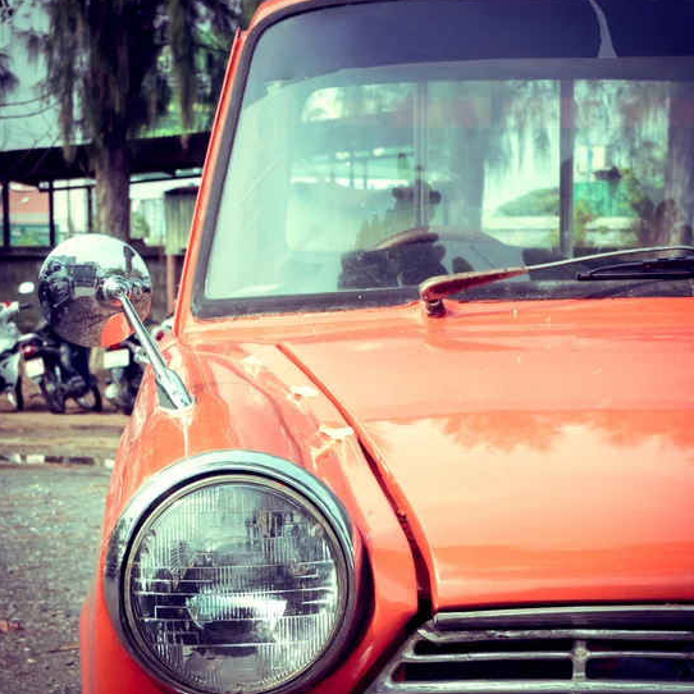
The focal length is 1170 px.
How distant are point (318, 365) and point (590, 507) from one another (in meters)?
0.62

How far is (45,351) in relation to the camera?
10596 mm

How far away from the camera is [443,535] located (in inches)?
57.3

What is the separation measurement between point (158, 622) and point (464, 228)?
129cm

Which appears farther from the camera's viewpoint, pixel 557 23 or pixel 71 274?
pixel 557 23

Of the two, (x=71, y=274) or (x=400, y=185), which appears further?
(x=400, y=185)

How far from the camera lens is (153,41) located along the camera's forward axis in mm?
12080

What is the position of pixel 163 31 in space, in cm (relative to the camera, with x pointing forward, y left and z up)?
(1198, 188, 323)

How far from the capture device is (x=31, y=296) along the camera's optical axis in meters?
17.3

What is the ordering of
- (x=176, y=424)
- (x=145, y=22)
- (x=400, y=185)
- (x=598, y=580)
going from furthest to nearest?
(x=145, y=22) > (x=400, y=185) > (x=176, y=424) > (x=598, y=580)

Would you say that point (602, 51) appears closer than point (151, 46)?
Yes

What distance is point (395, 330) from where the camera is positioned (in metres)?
2.12

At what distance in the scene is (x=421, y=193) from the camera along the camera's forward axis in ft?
8.33

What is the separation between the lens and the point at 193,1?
11.8 metres

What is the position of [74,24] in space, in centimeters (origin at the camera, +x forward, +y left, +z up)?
(1186, 275, 326)

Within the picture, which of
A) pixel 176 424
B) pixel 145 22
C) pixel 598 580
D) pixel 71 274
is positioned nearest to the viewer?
pixel 598 580

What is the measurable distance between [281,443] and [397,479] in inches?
6.9

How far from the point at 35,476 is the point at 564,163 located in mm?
5401

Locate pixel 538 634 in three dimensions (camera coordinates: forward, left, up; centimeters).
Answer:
(139, -23, -34)

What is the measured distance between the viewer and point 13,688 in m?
3.61

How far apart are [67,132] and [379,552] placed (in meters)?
11.6

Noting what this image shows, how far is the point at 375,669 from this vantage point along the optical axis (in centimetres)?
144

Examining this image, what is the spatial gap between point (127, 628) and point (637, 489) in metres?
0.66
